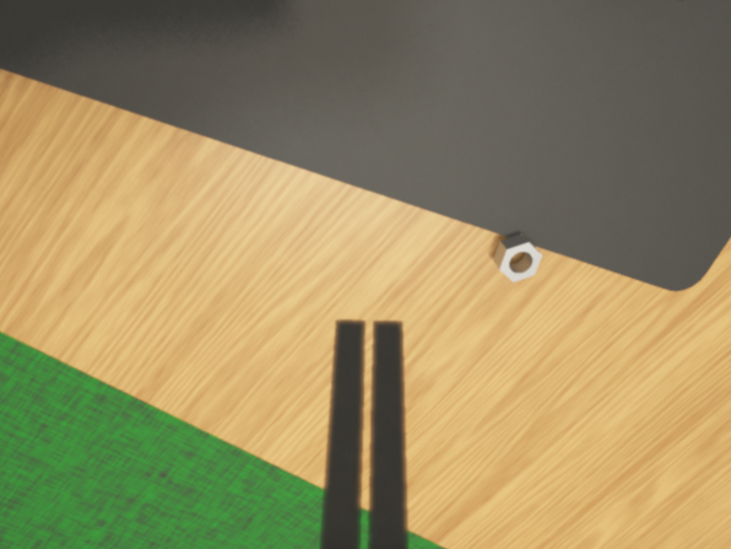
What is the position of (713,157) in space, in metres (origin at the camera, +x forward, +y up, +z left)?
(0.336, 0.058, -0.172)

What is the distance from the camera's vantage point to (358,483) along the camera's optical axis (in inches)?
3.07

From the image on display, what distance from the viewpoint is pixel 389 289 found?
1.130 ft

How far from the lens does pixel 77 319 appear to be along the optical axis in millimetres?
324

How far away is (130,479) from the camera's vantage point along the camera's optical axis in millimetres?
1426

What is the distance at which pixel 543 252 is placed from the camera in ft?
1.146

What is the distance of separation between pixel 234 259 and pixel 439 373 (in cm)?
13.2

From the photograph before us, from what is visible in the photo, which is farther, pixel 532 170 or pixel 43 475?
pixel 43 475

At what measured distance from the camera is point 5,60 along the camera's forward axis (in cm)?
26.3

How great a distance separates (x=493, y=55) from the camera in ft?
0.962

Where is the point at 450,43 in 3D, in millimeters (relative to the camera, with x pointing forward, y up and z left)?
(288, 98, -36)

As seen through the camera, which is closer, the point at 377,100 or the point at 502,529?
the point at 377,100

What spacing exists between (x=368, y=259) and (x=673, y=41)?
0.171 m

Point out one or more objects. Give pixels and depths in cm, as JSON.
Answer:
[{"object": "nut", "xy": [524, 264], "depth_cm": 34.2}]

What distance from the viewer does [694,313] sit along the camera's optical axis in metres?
0.386

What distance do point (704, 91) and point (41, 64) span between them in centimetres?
29.1

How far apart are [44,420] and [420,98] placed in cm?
126.3
